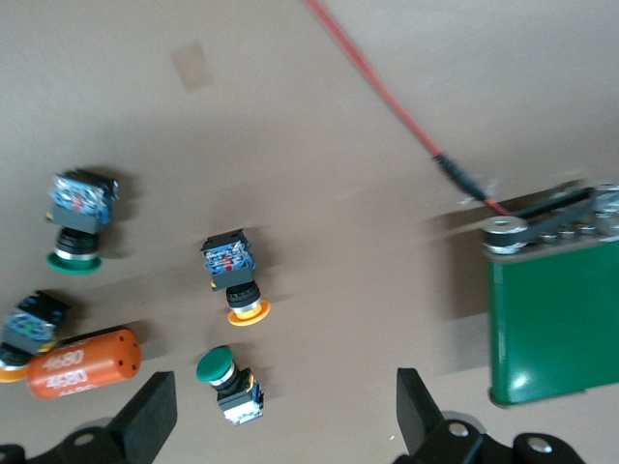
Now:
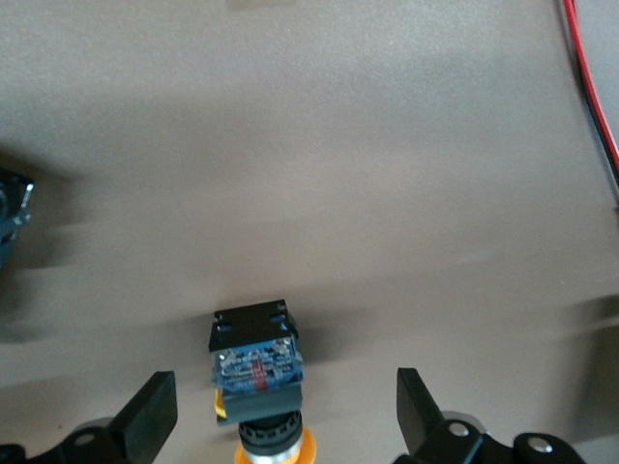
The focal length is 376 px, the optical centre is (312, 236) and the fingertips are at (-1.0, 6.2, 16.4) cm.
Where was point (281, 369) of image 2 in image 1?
[236, 259]
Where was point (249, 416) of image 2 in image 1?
[226, 285]
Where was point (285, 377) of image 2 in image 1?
[239, 263]
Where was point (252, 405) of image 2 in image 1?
[227, 279]
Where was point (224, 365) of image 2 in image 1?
[209, 258]
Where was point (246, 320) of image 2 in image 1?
[220, 238]
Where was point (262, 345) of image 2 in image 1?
[225, 246]
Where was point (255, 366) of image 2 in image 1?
[224, 258]
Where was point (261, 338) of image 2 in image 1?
[224, 243]
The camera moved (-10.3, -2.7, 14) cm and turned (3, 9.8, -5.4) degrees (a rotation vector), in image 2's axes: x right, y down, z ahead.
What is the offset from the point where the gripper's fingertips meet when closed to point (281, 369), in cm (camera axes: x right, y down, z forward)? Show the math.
Match in image 1: (236, 259)
Lens distortion: small
Without the rotation = (236, 259) rotated by (-3, -9.8, 5.4) degrees = (163, 270)
Disparity in x = 163 - 281 = -118 px
Pixels from centre = 163 - 312 = -149 px
Depth = (focal length * move right - pixels from centre * move ahead) / disparity = (376 * (-10.3) - (-149) * 14) / (-118) = (-3872.8 - (-2086)) / (-118) = -1786.8 / (-118) = 15.1 cm
Right of the camera = (x - centre x) * depth / focal length = (281 - 312) * 15.1 / 376 = -1.2 cm
Down from the camera = (y - centre y) * depth / focal length = (369 - 236) * 15.1 / 376 = 5.3 cm
From the fingertips = (right, down, depth) - fingertips = (-1.2, 5.3, 15.1) - (-1.0, 6.2, 16.4) = (-0.2, -0.9, -1.3) cm
Between the fingers? yes
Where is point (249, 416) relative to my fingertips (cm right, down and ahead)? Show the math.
Match in image 1: (226, 285)
Lens distortion: small
Without the rotation = (226, 285) rotated by (-3, -9.8, 5.4) degrees = (148, 297)
Disparity in y = 297 - 416 = -119 px
Pixels from centre = 297 - 236 = 61 px
Depth = (focal length * move down - pixels from centre * move ahead) / disparity = (376 * (-2.7) - 61 * 14) / (-119) = (-1015.2 - 854) / (-119) = -1869.2 / (-119) = 15.7 cm
Right of the camera = (x - centre x) * depth / focal length = (249 - 312) * 15.7 / 376 = -2.6 cm
Down from the camera = (y - centre y) * depth / focal length = (416 - 236) * 15.7 / 376 = 7.5 cm
From the fingertips = (right, down, depth) - fingertips = (-2.6, 7.5, 15.7) - (-1.0, 6.2, 16.4) = (-1.6, 1.3, -0.7) cm
Between the fingers? maybe
